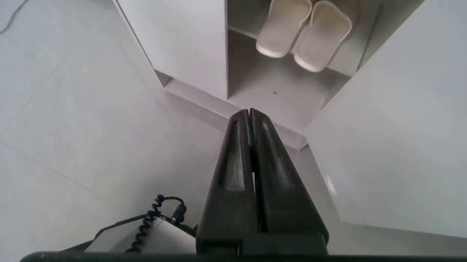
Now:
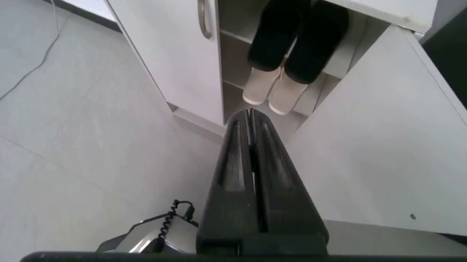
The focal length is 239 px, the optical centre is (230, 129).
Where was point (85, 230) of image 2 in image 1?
[45, 234]
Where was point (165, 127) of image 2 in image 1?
[153, 106]
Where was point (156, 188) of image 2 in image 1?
[139, 181]
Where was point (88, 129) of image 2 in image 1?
[58, 106]
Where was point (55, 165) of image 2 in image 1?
[13, 150]
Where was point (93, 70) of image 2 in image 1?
[70, 38]
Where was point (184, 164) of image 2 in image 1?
[175, 151]
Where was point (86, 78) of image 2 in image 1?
[60, 47]
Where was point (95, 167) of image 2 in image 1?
[64, 153]
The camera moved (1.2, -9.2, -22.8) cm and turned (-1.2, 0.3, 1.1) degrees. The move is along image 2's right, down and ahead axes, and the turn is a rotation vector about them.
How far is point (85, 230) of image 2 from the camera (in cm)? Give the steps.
Same point in image 1: (45, 234)
Lens distortion: small
Without the rotation = (45, 234) rotated by (1.2, -0.3, -1.1) degrees = (47, 232)
Parallax in x = 47 − 85 = -38 px
Pixels from centre = 47 − 230 = -183 px
Depth = (focal length × move right − pixels from centre × move ahead) / parallax = (239 × 1.2 − (-183) × (-22.8)) / (-38) = (286.8 − 4172.4) / (-38) = -3885.6 / (-38) = 102.3 cm
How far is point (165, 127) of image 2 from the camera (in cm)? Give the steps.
Same point in image 1: (153, 106)
Lens distortion: small
Without the rotation = (153, 106) rotated by (1.2, -0.3, -1.1) degrees = (151, 102)
Parallax in y = 102 − 127 = -25 px
Pixels from centre = 102 − 129 = -27 px
Depth = (focal length × move down − pixels from centre × move ahead) / parallax = (239 × (-9.2) − (-27) × (-22.8)) / (-25) = (-2198.8 − 615.6) / (-25) = -2814.4 / (-25) = 112.6 cm
